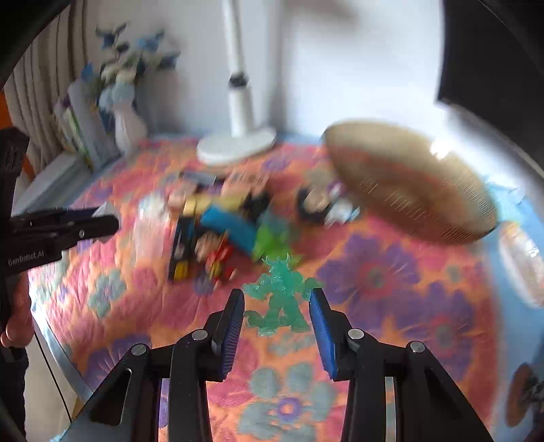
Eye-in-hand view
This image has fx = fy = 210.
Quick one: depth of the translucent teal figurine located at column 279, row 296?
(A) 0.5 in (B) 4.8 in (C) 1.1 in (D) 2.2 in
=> B
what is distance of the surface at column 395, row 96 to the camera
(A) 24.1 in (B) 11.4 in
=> B
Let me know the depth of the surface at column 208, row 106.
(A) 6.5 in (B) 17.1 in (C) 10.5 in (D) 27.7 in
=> B
